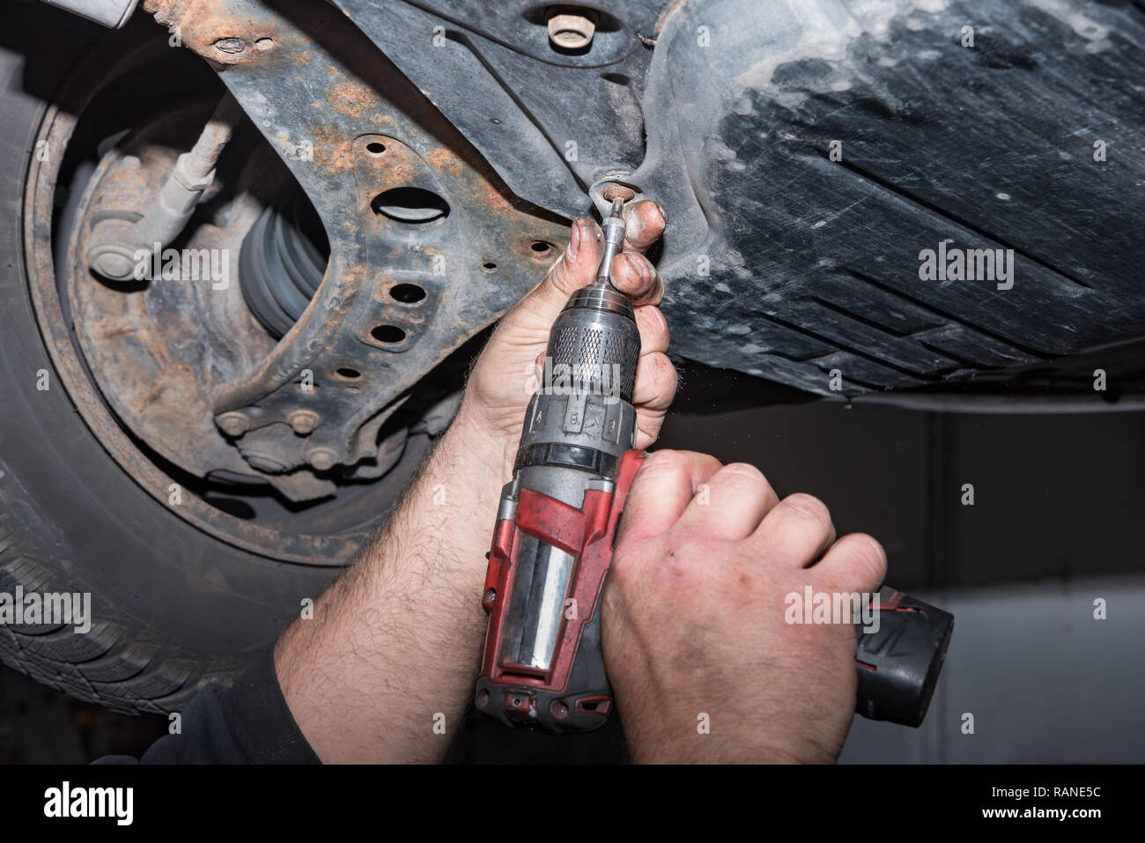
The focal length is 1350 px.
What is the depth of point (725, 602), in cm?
46.7
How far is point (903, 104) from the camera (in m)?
0.413
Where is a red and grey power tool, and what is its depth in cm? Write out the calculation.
Position in the image: (584, 534)
Endpoints: (525, 419), (896, 721)
Apparent span = √((896 - 525)² + (721 - 419)²) = 478 px
Real span ≈ 17.0 cm
Distance from the camera = focal length × real span / apparent span = 1350 × 17.0 / 478 = 48.0 cm
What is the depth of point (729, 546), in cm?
47.7
